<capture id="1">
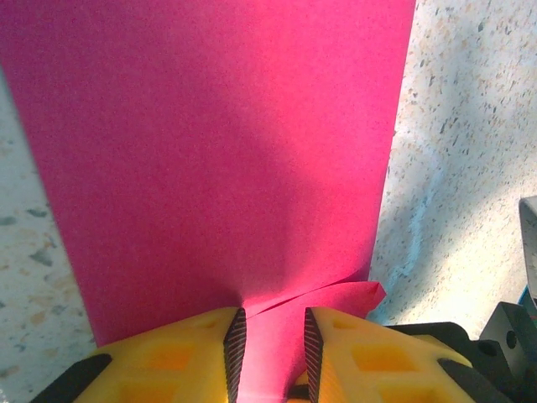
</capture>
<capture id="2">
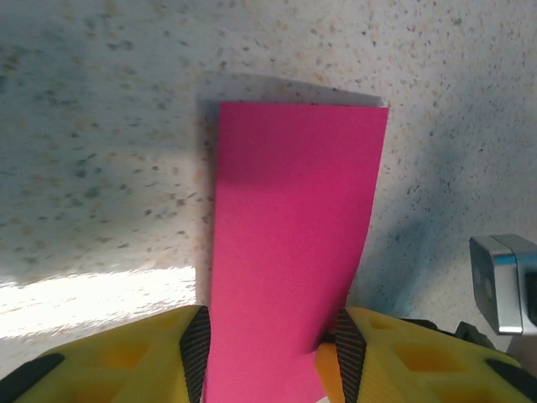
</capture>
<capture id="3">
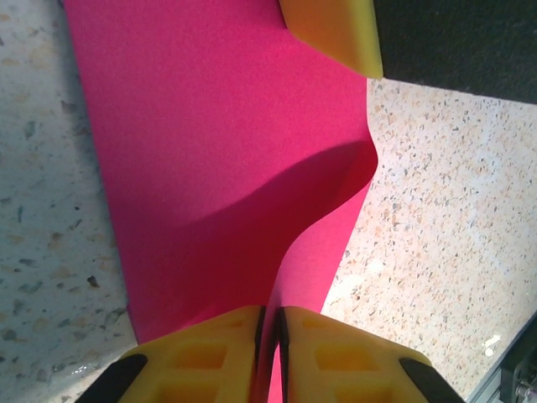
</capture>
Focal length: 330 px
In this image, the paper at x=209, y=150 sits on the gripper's left.
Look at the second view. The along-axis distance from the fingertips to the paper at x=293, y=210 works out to 62 mm.
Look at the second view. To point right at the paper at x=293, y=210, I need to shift 9 mm to the right and 2 mm up.
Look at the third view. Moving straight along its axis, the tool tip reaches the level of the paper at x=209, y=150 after 20 mm.
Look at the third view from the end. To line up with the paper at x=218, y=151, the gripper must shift left.
